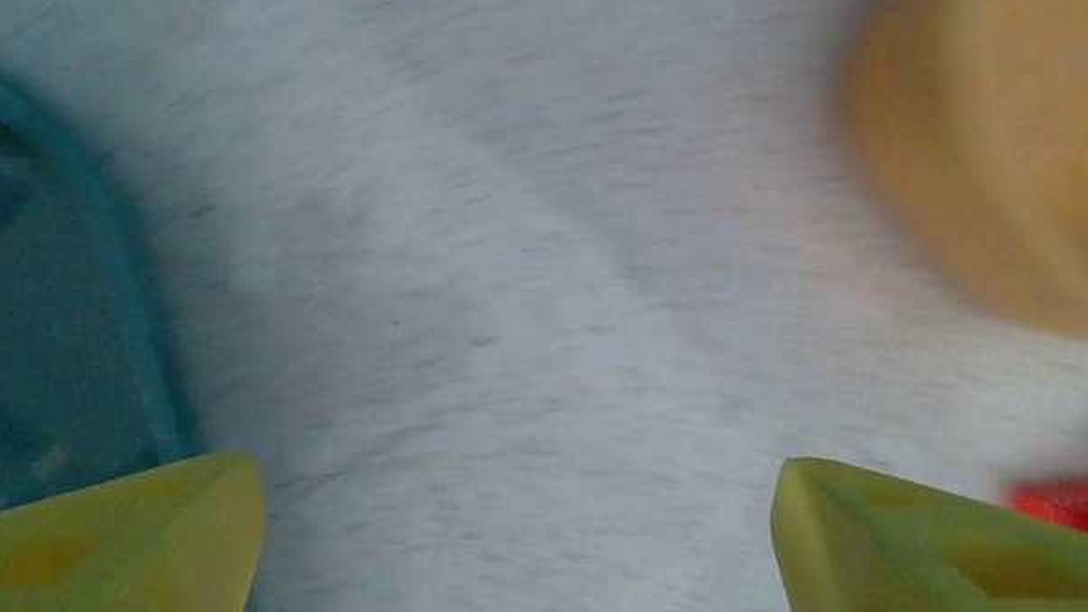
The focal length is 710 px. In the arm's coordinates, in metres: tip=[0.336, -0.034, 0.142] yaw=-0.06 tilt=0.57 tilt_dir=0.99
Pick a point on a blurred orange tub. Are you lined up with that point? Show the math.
Blurred orange tub: pixel (996, 109)
Where the gripper would land: (390, 352)
Offset right in the image: about 0.225 m
Offset up in the image: about 0.085 m
Image right, in the arm's axes = (cos(yaw), sin(yaw)) = (cos(-0.06), sin(-0.06)) = (0.998, -0.060)
Image up, in the arm's axes = (-sin(yaw), cos(yaw)) = (0.060, 0.998)
Move = offset right * image right + offset up * image up = 0.225 * (0.998, -0.060) + 0.085 * (0.060, 0.998) = (0.230, 0.071) m
Target = tip + move = (0.336, -0.034) + (0.230, 0.071) = (0.566, 0.037) m
Distance to move = sqrt(0.230^2 + 0.071^2) = 0.241 m
Lined up (within 0.02 m)? 0.241 >= 0.02, so no
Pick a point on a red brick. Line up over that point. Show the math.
Red brick: pixel (1052, 502)
Where the gripper would land: (390, 352)
Offset right in the image: about 0.240 m
Offset up in the image: about -0.062 m
Image right, in the arm's axes = (cos(yaw), sin(yaw)) = (cos(-0.06), sin(-0.06)) = (0.998, -0.060)
Image up, in the arm's axes = (-sin(yaw), cos(yaw)) = (0.060, 0.998)
Move = offset right * image right + offset up * image up = 0.240 * (0.998, -0.060) + (-0.062) * (0.060, 0.998) = (0.236, -0.076) m
Target = tip + move = (0.336, -0.034) + (0.236, -0.076) = (0.572, -0.110) m
Distance to move = sqrt(0.236^2 + (-0.076)^2) = 0.248 m
Lined up before moving (within 0.02 m)? 0.248 >= 0.02, so no
